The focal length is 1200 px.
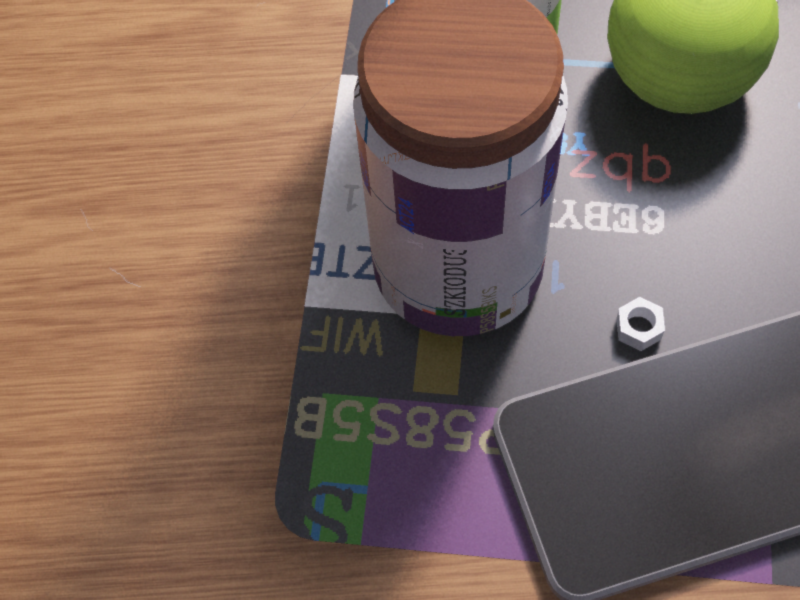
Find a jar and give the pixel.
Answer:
(459, 157)

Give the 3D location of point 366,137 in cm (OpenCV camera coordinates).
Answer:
(-1.0, -4.9, 36.3)

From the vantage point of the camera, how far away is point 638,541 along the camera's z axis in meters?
0.408

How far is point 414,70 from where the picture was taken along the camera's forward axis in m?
0.350

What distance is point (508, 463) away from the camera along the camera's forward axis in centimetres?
42.3

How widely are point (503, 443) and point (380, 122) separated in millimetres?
135

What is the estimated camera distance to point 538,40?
0.353 m

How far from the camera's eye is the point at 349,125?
49.9 centimetres

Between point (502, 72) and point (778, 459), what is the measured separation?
17.4cm

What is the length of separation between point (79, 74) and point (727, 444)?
309 mm

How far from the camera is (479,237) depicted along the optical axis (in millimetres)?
382

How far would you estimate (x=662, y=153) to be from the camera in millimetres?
487

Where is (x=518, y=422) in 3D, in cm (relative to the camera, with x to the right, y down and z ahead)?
(4.2, 4.4, 42.9)

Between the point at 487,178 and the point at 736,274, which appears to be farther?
the point at 736,274

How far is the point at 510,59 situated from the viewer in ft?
1.151

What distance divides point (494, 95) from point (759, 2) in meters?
0.160

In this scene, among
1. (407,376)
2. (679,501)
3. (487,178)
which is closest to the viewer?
(487,178)

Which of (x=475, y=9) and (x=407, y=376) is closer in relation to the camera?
(x=475, y=9)
